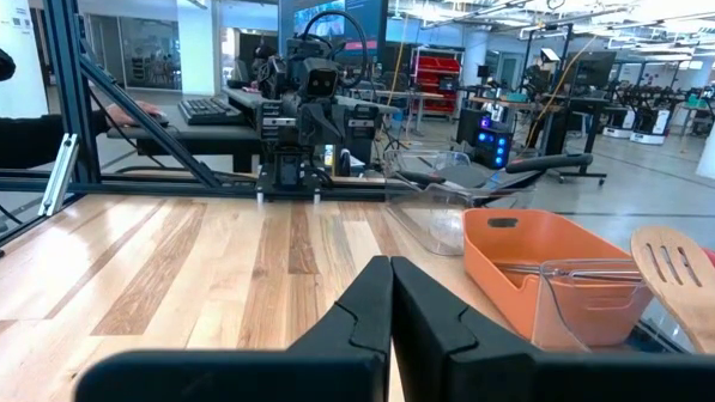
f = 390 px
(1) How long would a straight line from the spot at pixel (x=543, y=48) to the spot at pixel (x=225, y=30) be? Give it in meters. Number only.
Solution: 4.13
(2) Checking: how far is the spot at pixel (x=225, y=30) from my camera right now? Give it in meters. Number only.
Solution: 4.92
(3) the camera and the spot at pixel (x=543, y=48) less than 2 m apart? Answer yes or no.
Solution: No
